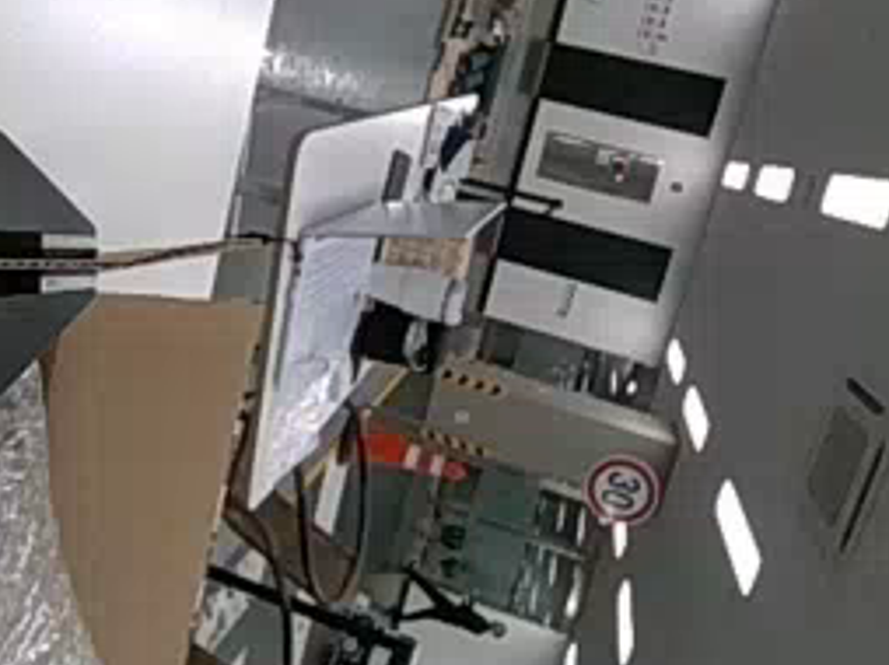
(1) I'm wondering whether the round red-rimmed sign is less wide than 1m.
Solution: yes
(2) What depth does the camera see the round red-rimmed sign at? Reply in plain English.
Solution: The distance between the lens and the round red-rimmed sign is 4.80m.
